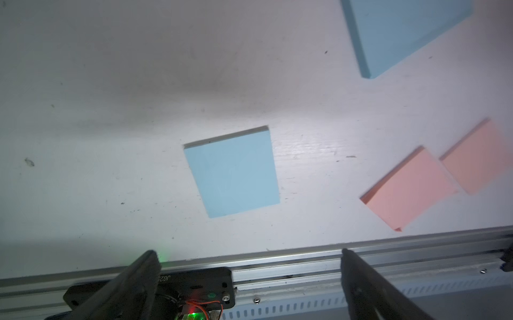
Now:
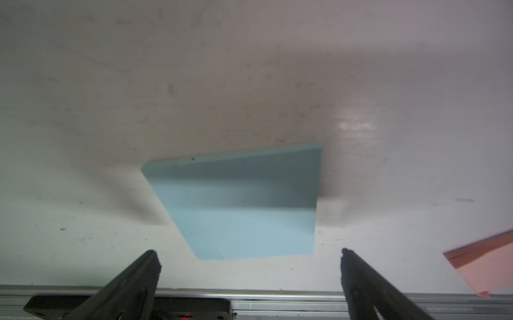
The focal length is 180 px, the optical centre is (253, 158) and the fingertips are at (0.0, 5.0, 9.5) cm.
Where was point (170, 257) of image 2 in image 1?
[189, 224]
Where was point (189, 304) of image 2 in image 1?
[199, 274]
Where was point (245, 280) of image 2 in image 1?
[241, 241]
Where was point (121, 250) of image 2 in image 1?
[156, 219]
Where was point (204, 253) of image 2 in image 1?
[213, 211]
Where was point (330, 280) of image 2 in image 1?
[300, 234]
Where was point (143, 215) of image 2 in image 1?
[177, 186]
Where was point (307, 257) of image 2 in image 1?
[279, 210]
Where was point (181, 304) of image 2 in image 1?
[193, 275]
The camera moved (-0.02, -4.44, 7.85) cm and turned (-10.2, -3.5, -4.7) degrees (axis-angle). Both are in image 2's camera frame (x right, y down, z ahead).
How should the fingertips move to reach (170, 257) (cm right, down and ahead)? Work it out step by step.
Same point in image 1: (189, 224)
Lens distortion: small
Without the rotation = (189, 224) rotated by (10.2, 3.5, 4.7) degrees = (200, 184)
Parallax in y = 184 - 257 = -73 px
Pixels from centre = 184 - 158 = 26 px
Depth = (focal length × move down - pixels from centre × move ahead) / parallax = (180 × (-4.44) - 26 × 7.85) / (-73) = (-799.2 - 204.1) / (-73) = -1003.3 / (-73) = 13.7 cm
Right of the camera ≈ -6.3 cm
Down from the camera ≈ 7.1 cm
Offset = (right, down, depth) - fingertips = (-6.3, 7.1, 13.7) - (0.0, 5.0, 9.5) = (-6.3, 2.1, 4.2) cm
Between the fingers? no
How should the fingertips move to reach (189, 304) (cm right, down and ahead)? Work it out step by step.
Same point in image 1: (199, 274)
Lens distortion: small
Without the rotation = (199, 274) rotated by (10.2, 3.5, 4.7) degrees = (208, 228)
Parallax in y = 228 - 304 = -76 px
Pixels from centre = 228 - 158 = 70 px
Depth = (focal length × move down - pixels from centre × move ahead) / parallax = (180 × (-4.44) - 70 × 7.85) / (-76) = (-799.2 - 549.5) / (-76) = -1348.7 / (-76) = 17.7 cm
Right of the camera ≈ -6.4 cm
Down from the camera ≈ 13.5 cm
Offset = (right, down, depth) - fingertips = (-6.4, 13.5, 17.7) - (0.0, 5.0, 9.5) = (-6.4, 8.5, 8.2) cm
Between the fingers? no
